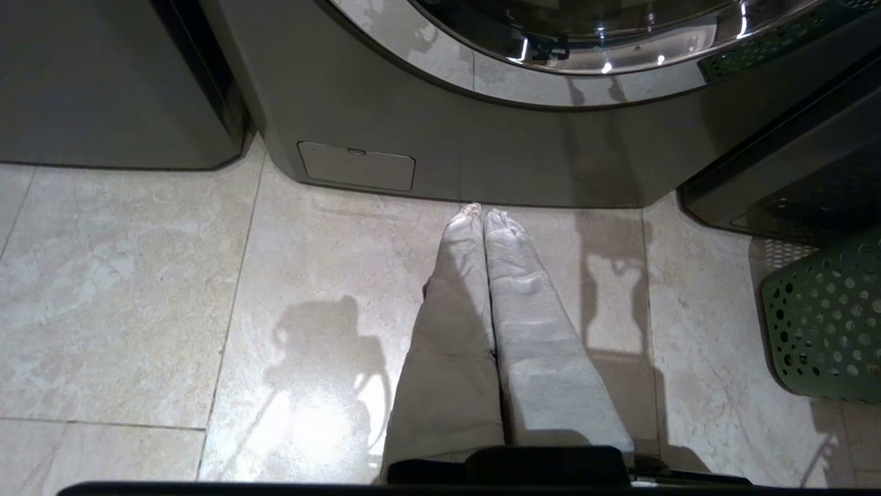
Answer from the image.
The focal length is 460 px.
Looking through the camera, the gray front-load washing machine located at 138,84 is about 20.4 inches away.
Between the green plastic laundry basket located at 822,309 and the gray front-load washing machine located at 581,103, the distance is 19.5 inches.
